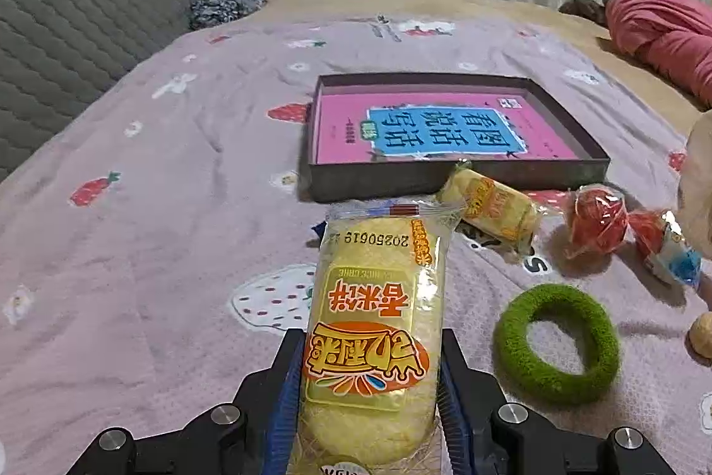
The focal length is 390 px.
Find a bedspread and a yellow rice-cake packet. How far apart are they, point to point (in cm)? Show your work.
Bedspread: pixel (139, 266), depth ≈ 26.2 cm
Yellow rice-cake packet: pixel (497, 209), depth ≈ 28.6 cm
Gap in the image plane ≈ 27.8 cm
Depth gap = 28.6 − 26.2 = 2.4 cm
Total distance = √(gap in the image plane² + depth gap²) = √(27.8² + 2.4²) = 27.9 cm
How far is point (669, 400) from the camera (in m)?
0.172
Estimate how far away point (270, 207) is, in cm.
32.7
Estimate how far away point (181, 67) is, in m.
0.611
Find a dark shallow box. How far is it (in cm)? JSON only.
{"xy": [370, 175], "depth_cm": 33.4}
